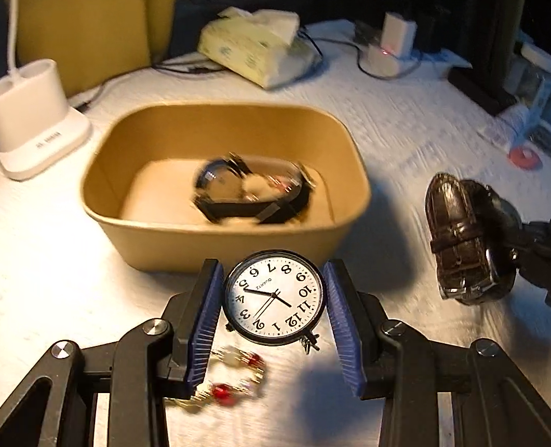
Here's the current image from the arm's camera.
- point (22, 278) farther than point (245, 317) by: 5 centimetres
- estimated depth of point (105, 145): 18 centimetres
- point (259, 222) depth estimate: 16 centimetres
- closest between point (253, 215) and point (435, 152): Point (253, 215)
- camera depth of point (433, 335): 17 centimetres
